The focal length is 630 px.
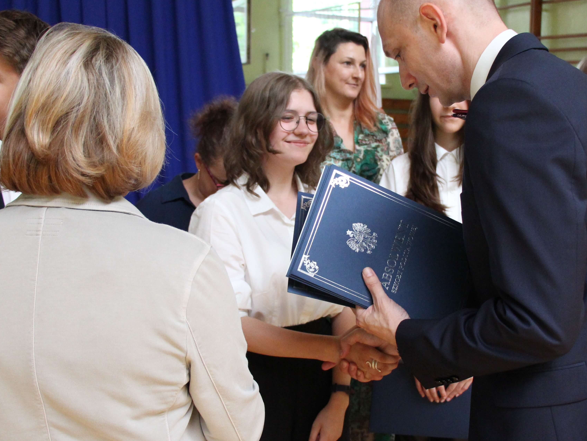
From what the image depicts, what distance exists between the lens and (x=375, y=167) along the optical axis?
2.73 metres

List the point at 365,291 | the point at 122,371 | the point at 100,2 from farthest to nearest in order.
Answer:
the point at 100,2
the point at 365,291
the point at 122,371

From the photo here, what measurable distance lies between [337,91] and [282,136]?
4.03ft

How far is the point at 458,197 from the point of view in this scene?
228cm

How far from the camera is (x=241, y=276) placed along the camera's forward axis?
1583mm

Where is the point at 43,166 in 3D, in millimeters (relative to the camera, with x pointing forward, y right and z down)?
(885, -340, -73)

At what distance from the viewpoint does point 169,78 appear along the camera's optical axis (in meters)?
2.72

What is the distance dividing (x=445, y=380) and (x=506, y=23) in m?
8.51

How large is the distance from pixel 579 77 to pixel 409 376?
1081 mm

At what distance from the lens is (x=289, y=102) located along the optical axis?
1.73m

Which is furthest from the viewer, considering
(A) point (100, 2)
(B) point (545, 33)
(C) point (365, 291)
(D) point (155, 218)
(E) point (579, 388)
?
(B) point (545, 33)

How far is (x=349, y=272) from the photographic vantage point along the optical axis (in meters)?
1.24

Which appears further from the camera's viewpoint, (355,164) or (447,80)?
(355,164)

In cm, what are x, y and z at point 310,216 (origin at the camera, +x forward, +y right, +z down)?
(124, 3, -1)

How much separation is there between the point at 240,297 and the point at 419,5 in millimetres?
798

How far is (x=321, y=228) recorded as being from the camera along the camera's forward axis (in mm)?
1234

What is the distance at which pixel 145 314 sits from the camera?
860 mm

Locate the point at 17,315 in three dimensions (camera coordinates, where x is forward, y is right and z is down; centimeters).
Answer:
(85, -36, 12)

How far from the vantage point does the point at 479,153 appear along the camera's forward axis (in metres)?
0.99

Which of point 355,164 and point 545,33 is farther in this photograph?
point 545,33

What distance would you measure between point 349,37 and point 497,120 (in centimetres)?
204

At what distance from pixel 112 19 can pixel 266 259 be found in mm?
1465
